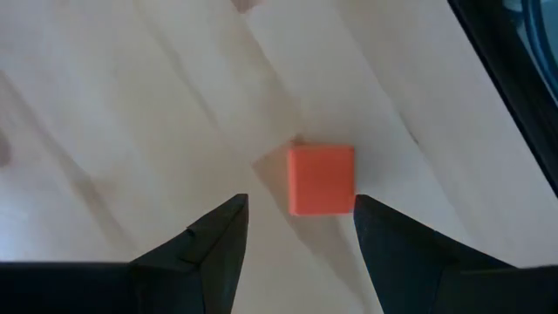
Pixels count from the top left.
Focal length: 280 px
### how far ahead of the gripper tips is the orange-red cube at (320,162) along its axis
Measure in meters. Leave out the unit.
0.028

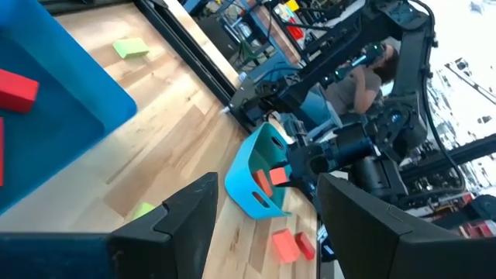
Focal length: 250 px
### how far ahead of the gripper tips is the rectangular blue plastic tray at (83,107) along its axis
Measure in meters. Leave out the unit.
0.243

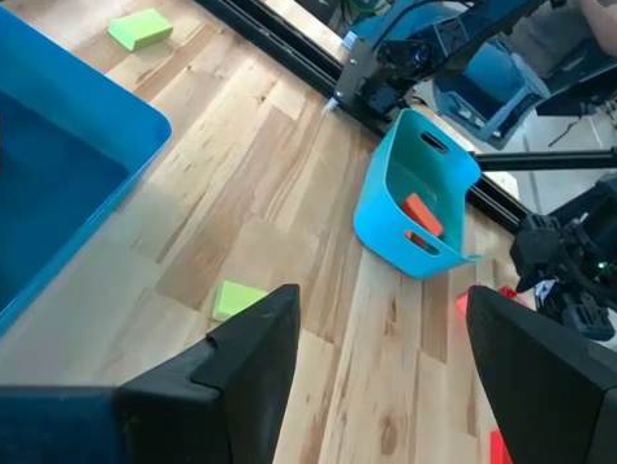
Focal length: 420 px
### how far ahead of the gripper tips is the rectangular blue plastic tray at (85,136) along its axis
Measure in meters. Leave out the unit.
0.248

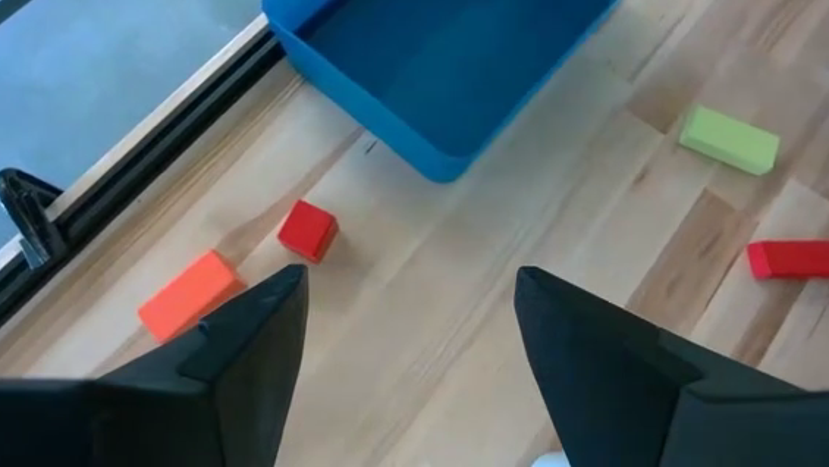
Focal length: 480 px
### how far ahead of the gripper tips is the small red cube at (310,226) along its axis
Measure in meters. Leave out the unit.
0.193

